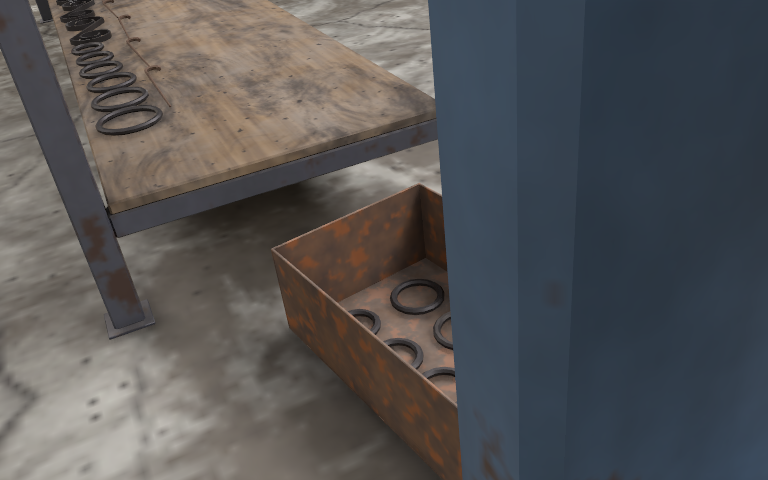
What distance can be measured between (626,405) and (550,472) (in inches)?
1.27

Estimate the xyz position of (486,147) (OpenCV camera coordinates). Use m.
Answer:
(0.026, -0.024, 0.180)

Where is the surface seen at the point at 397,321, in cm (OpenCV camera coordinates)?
(2.1, 12.5, 107.4)

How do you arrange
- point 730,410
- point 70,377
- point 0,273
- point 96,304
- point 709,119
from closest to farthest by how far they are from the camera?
point 709,119 → point 730,410 → point 70,377 → point 96,304 → point 0,273

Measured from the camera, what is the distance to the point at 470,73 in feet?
0.574

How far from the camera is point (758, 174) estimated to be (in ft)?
0.641

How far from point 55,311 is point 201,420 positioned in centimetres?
42.5

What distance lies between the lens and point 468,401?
0.250 meters

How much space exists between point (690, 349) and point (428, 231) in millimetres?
947

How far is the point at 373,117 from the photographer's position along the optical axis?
1.205 meters

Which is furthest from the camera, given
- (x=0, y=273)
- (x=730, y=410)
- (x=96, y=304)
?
(x=0, y=273)

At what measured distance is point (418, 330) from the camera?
105.1 cm

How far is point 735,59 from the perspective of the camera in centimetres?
17.1

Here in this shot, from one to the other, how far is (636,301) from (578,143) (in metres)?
0.060

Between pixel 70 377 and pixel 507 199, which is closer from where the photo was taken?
pixel 507 199

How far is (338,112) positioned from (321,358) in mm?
456

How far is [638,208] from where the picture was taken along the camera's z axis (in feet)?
0.590

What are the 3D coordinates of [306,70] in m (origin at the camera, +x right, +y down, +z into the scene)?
(-0.161, -0.353, 1.456)

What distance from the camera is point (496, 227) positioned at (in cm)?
18.9

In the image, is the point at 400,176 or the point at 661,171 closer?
the point at 661,171

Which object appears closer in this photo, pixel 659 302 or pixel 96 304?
pixel 659 302

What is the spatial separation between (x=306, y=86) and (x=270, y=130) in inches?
8.14

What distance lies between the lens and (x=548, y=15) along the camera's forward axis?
147 mm
